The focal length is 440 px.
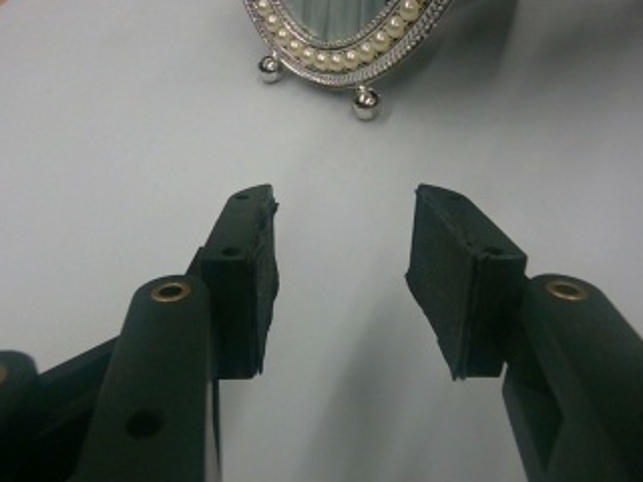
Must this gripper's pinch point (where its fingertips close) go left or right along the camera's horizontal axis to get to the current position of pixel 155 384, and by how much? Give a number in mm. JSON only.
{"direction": "left", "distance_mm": 25}

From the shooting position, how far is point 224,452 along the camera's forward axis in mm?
125

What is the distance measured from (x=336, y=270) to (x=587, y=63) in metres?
0.14

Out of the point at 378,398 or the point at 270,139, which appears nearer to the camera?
the point at 378,398

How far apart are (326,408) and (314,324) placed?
27 millimetres

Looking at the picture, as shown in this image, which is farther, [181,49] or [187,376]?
[181,49]

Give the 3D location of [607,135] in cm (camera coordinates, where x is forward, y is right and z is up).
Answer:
(16.3, 10.7, 4.0)

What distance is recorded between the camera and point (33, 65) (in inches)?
10.49

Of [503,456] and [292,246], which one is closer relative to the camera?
[503,456]

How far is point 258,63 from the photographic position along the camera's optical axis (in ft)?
0.74

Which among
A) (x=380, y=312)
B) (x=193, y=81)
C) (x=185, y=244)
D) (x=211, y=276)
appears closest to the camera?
(x=211, y=276)

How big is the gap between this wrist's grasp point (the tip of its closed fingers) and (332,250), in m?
0.05

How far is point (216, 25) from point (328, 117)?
114 millimetres

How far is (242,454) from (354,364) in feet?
0.14

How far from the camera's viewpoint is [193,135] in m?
0.20

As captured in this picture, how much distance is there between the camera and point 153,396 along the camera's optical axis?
0.05m

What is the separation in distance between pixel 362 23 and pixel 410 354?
0.13m

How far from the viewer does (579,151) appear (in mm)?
162

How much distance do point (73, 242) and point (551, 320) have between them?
17.8 cm

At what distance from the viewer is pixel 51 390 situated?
63 millimetres

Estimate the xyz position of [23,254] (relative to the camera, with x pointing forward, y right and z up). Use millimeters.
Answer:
(180, -125, -5)

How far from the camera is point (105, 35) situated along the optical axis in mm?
272

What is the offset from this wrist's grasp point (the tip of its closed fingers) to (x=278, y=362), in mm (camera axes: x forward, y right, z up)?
(29, -17, -43)

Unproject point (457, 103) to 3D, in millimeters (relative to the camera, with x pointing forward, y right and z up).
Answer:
(186, 58, 59)

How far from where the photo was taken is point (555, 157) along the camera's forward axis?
0.16 m

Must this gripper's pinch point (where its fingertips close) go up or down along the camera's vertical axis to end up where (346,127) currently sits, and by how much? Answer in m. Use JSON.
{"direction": "up", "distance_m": 0.045}

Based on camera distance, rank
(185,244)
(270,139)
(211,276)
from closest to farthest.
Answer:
(211,276) → (185,244) → (270,139)
